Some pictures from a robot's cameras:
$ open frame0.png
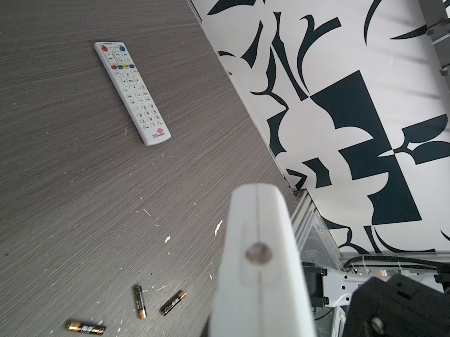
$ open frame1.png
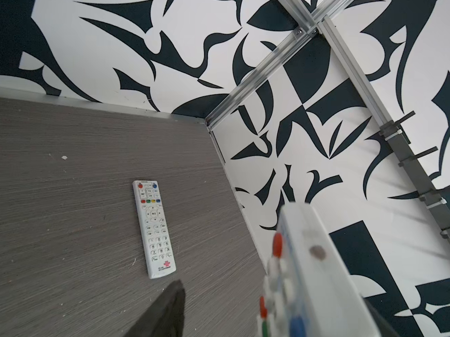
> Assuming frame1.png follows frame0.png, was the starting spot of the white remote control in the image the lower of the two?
no
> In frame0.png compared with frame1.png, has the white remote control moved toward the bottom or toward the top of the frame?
toward the top
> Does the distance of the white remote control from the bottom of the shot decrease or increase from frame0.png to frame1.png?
decrease
